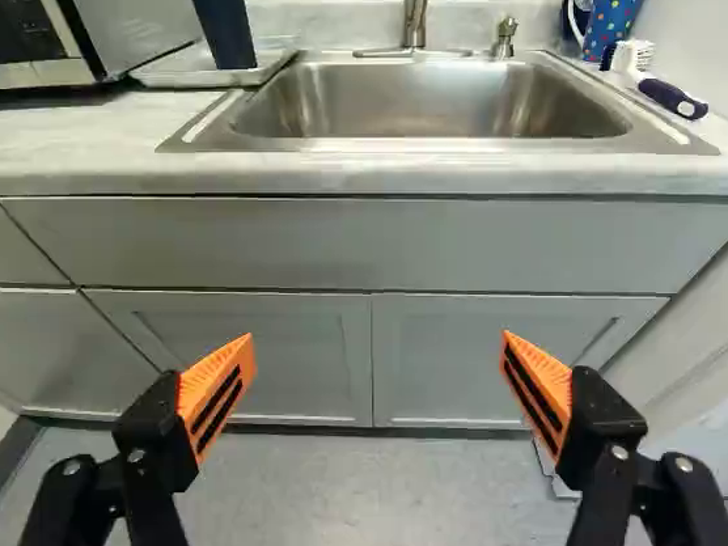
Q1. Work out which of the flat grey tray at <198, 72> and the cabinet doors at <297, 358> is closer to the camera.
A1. the flat grey tray

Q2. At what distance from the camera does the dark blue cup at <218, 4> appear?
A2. 47.8 cm

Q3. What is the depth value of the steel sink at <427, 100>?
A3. 68.4 cm

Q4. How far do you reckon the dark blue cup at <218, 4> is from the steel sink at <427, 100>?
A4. 42.0 cm

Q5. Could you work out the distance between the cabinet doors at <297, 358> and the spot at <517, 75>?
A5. 73.9 cm

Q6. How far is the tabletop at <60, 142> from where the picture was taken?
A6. 38.5 cm

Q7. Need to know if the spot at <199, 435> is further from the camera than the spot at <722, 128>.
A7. no

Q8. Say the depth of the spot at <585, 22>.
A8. 61.3 cm

